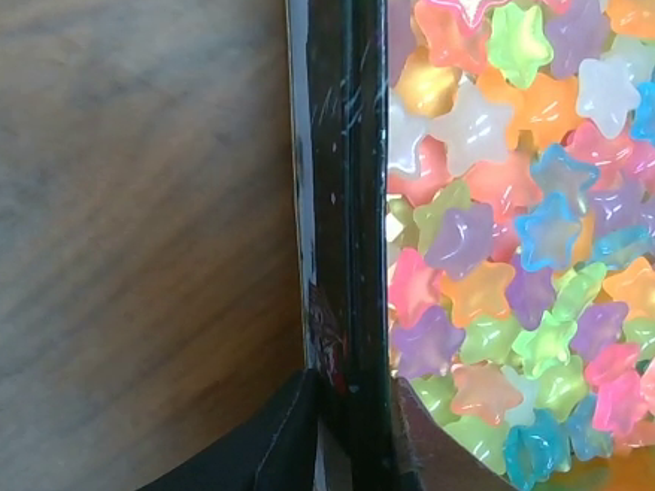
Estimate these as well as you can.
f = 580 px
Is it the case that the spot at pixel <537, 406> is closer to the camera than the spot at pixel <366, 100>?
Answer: No
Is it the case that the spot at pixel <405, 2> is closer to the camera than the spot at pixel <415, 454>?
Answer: No
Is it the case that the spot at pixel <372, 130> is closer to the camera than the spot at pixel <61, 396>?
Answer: Yes
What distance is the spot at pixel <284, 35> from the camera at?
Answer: 5.5 in
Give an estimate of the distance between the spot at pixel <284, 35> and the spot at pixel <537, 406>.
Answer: 4.8 in
